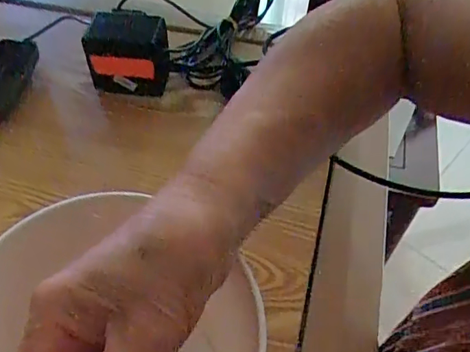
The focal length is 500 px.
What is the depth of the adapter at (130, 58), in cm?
51.8
